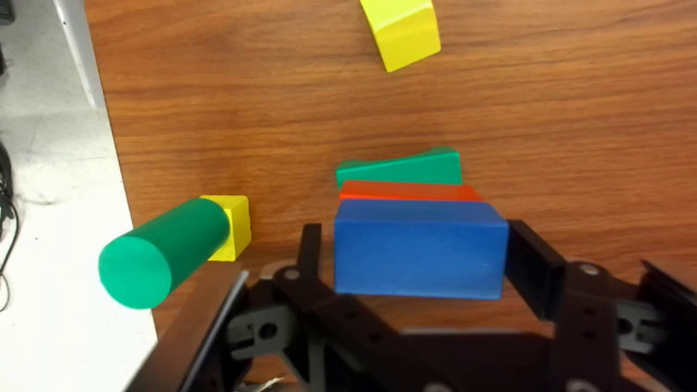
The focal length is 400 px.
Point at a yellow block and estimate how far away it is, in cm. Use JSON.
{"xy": [238, 228], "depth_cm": 21.8}
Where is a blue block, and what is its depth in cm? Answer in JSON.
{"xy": [419, 253], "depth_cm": 13.9}
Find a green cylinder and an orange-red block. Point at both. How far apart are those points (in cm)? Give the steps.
Green cylinder: at (163, 250), depth ≈ 14.9 cm
Orange-red block: at (408, 190), depth ≈ 17.6 cm
Offset in the image plane ≈ 9.8 cm
Depth offset = 17.6 - 14.9 = 2.7 cm
Distance = √(offset in the image plane² + depth offset²) = √(9.8² + 2.7²) = 10.2 cm
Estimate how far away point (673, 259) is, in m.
0.224
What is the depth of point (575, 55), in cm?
20.3
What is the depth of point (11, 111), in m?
0.981
